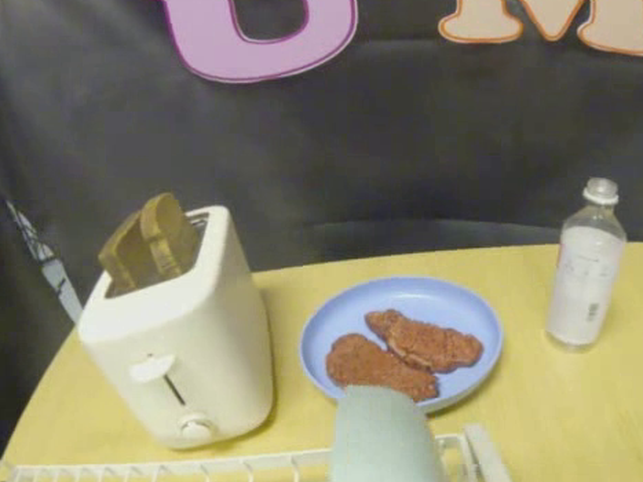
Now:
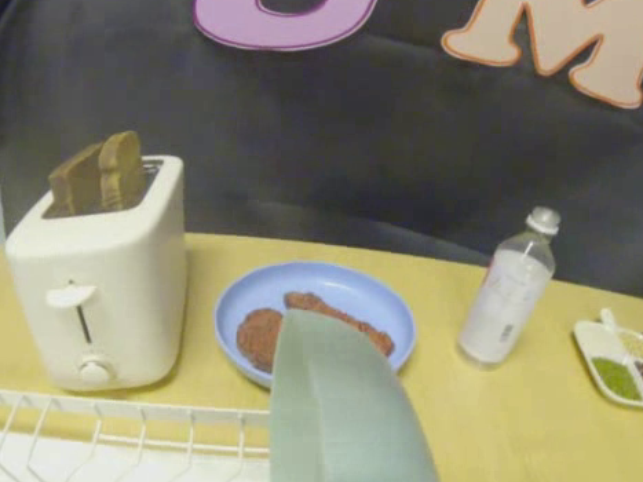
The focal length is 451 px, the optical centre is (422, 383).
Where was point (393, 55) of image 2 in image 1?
[397, 55]
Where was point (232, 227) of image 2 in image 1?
[298, 258]
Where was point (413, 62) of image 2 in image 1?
[420, 57]
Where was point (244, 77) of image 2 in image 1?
[260, 109]
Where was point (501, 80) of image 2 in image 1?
[514, 55]
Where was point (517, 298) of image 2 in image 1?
[594, 275]
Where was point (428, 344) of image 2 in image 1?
[518, 338]
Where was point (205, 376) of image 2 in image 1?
[304, 413]
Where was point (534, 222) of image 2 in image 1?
[592, 195]
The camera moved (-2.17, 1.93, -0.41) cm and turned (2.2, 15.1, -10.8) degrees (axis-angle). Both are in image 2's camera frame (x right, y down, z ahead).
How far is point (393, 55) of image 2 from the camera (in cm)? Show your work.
Match in image 1: (397, 55)
Lens distortion: too large to triangulate
Depth by eye: about 45.5 cm
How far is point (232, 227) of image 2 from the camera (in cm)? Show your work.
Match in image 1: (298, 258)
Lens distortion: too large to triangulate
Depth by eye: about 66.3 cm
